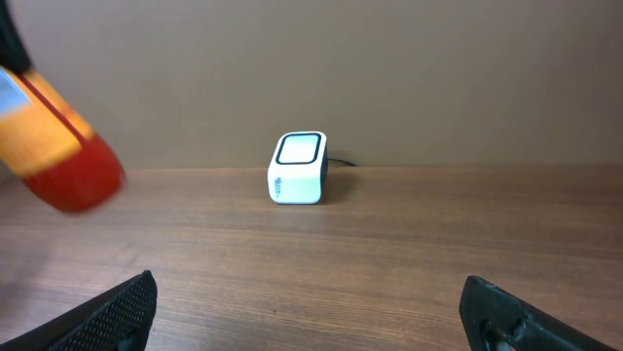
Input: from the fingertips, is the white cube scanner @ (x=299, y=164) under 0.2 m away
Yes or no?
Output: no
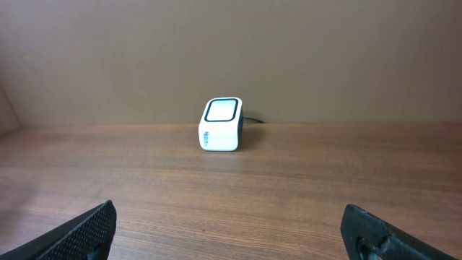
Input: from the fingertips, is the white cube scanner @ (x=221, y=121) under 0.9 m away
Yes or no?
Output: yes
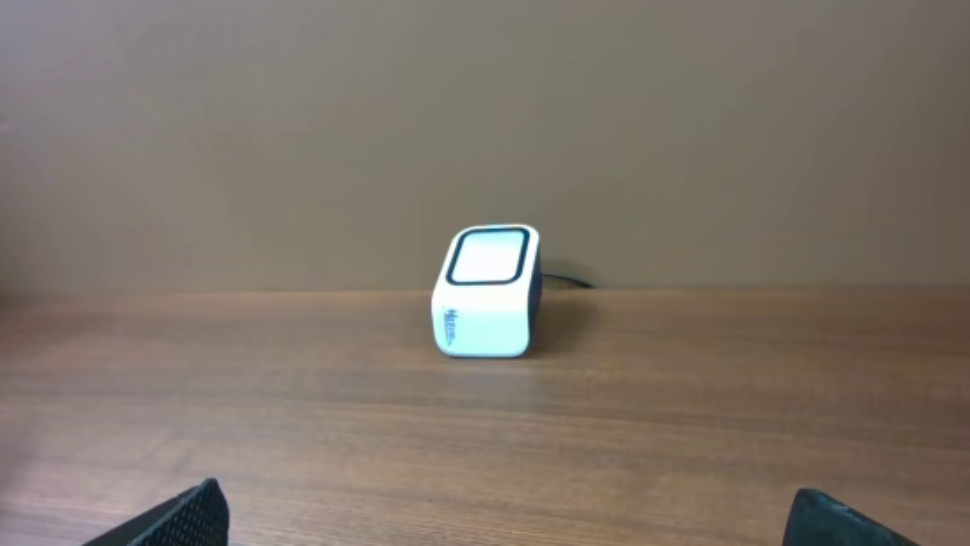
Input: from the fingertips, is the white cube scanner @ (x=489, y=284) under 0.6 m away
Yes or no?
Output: yes
